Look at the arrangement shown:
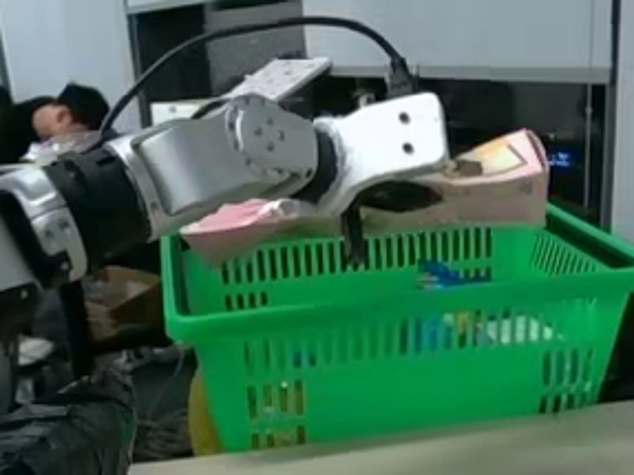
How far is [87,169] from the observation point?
0.45 m

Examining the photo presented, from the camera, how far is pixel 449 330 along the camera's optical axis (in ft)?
2.29

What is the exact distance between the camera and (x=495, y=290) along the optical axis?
2.236 ft

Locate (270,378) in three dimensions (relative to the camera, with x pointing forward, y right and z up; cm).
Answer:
(67.2, -3.4, -11.1)

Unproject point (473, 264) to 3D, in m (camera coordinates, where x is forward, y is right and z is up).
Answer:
(0.940, 0.171, -0.030)

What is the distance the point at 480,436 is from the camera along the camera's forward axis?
2.223 ft

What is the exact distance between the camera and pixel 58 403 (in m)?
0.09

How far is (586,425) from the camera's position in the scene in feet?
2.23

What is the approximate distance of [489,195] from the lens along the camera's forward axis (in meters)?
0.56

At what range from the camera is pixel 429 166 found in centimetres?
52.1

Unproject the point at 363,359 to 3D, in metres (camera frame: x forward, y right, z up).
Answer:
(0.682, 0.038, -0.097)

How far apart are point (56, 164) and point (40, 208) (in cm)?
3.1

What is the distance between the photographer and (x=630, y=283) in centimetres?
70.9

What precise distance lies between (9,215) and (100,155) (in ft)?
0.19
